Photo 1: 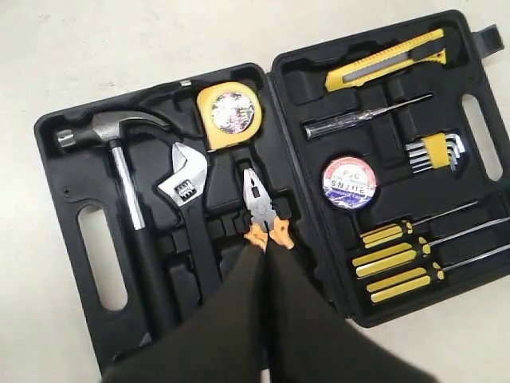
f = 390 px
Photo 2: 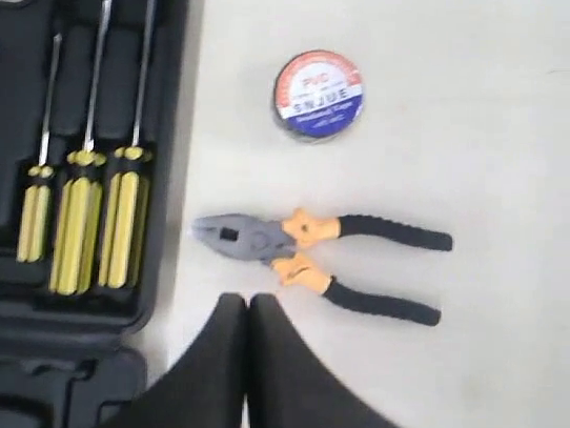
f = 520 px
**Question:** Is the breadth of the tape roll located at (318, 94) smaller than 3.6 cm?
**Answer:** no

